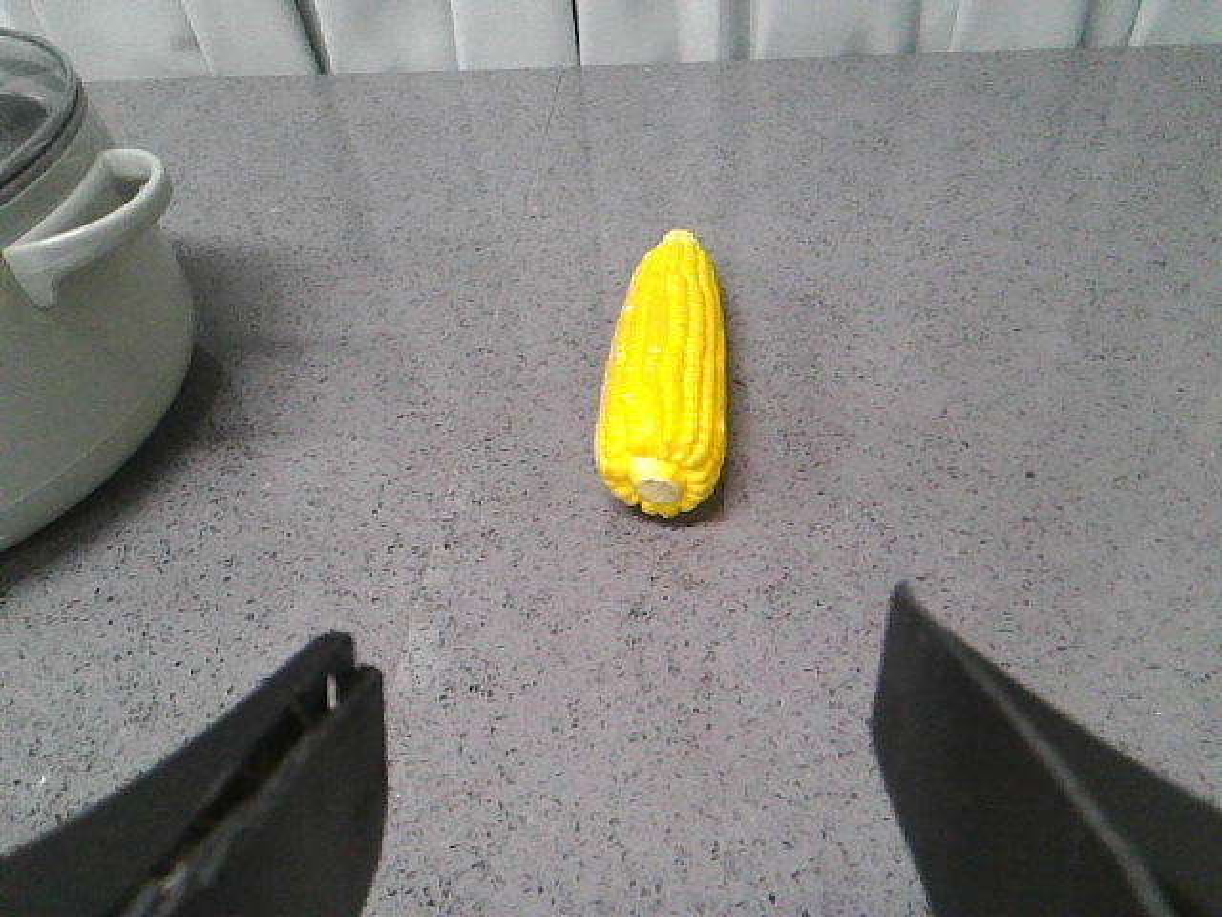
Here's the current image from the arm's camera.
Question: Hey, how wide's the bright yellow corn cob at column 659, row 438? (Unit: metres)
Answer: 0.049 metres

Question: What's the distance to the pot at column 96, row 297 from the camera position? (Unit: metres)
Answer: 0.358 metres

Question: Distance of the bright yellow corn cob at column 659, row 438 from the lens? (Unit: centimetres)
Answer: 34.9 centimetres

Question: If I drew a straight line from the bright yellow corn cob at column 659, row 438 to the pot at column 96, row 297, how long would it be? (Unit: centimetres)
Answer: 21.9 centimetres

